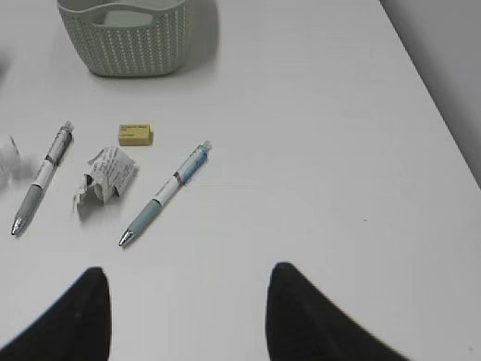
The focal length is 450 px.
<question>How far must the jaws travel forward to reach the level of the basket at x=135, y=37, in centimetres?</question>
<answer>approximately 41.4 centimetres</answer>
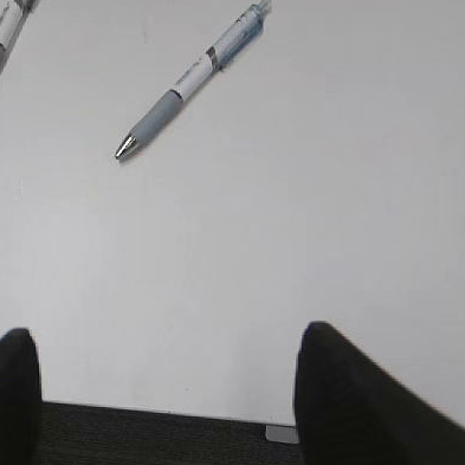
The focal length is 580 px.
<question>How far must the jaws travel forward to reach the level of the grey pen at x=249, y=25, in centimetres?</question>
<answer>approximately 28.8 centimetres</answer>
